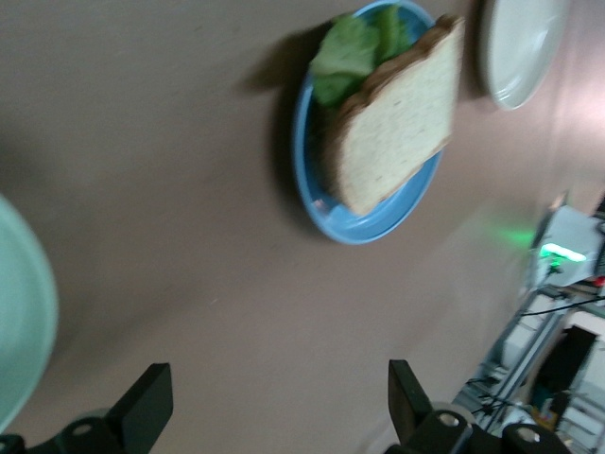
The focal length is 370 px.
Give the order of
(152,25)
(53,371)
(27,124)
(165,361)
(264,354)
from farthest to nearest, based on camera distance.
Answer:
(264,354) > (165,361) > (53,371) > (152,25) > (27,124)

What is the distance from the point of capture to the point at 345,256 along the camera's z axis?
1.256 ft

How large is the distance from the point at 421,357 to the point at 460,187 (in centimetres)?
29.1

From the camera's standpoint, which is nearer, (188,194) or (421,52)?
(188,194)

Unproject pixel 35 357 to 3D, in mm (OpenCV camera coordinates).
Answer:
(-144, 67, 194)

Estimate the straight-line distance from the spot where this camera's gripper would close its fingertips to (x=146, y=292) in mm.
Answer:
127

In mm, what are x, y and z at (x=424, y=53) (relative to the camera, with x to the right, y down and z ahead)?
(89, -133, 272)

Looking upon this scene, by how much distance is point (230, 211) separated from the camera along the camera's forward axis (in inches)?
10.60

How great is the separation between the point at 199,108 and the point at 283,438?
0.36 m

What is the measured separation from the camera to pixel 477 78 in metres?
0.45

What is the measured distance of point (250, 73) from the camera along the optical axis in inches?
9.67

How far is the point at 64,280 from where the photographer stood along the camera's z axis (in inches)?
8.19

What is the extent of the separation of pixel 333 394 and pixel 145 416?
1.221 feet

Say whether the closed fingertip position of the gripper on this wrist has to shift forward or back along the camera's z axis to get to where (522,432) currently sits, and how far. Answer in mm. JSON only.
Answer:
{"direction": "back", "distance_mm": 68}

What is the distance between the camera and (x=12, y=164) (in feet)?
0.58

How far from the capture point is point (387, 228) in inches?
14.49

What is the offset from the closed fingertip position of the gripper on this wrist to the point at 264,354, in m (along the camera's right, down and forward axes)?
(-0.029, 0.054, 0.181)

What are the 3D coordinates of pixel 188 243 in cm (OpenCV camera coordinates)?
(-8.1, 0.9, 25.4)

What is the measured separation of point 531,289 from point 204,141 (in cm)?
105.5

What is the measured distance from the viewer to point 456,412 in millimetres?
107

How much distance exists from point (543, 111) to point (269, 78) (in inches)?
23.14

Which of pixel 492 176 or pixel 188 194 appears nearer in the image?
pixel 188 194

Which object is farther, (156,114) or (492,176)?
(492,176)

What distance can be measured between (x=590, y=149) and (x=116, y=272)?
3.840 feet

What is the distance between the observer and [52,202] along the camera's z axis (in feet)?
0.63

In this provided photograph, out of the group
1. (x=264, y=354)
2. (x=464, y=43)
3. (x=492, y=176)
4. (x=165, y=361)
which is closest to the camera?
(x=165, y=361)

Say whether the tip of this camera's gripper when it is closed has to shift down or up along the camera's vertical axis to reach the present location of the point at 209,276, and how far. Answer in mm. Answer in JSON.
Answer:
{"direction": "up", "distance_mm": 28}
